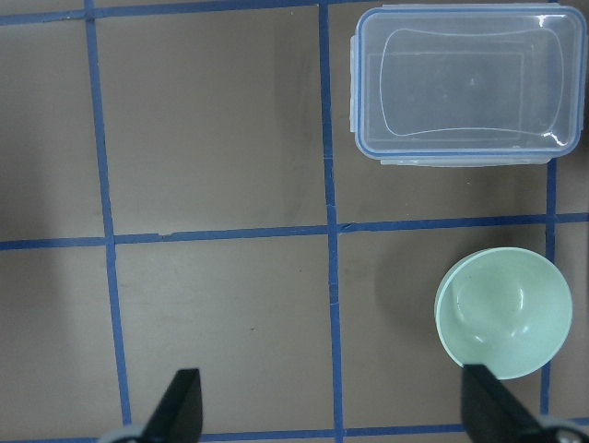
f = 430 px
Q1. How far is pixel column 99, row 281 from me, looking through this camera? Reply in plain English.
A1. 48.1 cm.

Q2. From this vantage point, how far off is pixel column 329, row 380? Reply in plain English.
A2. Close to 49.1 cm.

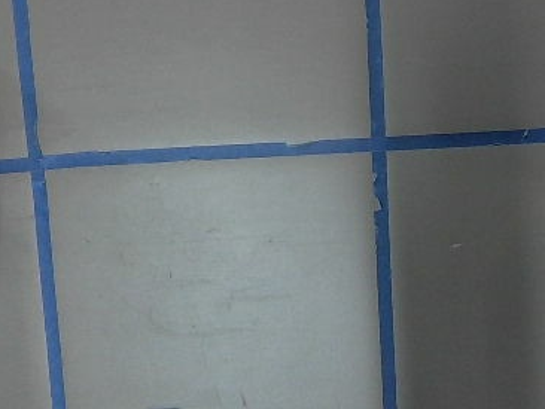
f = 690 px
Q3. How far is pixel column 280, row 333 from me, looking through this camera? Reply in plain English.
A3. 50.2 cm.

Q4. From this vantage point, how far off is pixel column 179, row 146? Reply in plain English.
A4. Close to 49.1 cm.

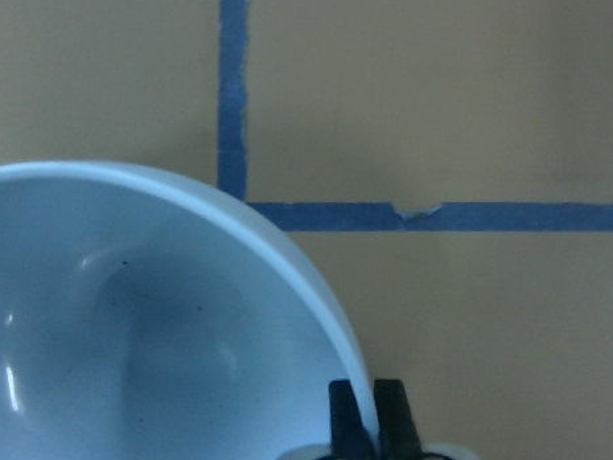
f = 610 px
Q5. How far is pixel column 74, row 368 from me, looking through this camera? Reply in plain English.
A5. 20.2 cm.

Q6. From this vantage point, how far off is pixel column 164, row 276? Reply in plain English.
A6. Close to 20.2 cm.

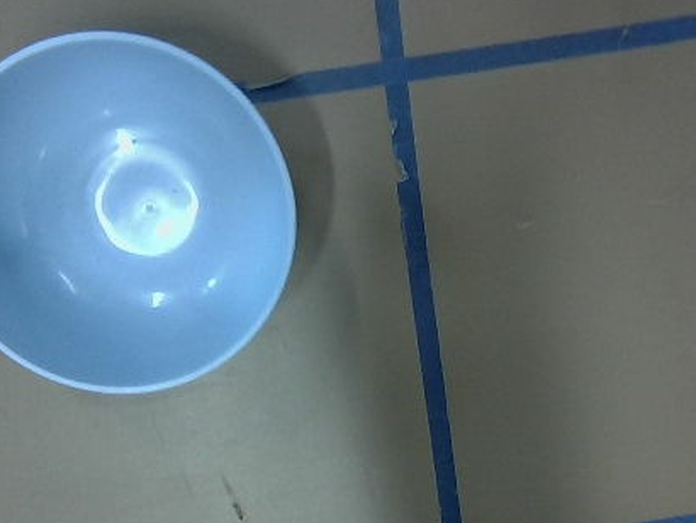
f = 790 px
Q7. How far is pixel column 148, row 430 from me, looking through this camera? Reply in plain English.
A7. 37.5 cm.

Q8. From this vantage point, how far off is pixel column 123, row 440? Reply in plain English.
A8. Close to 37.6 cm.

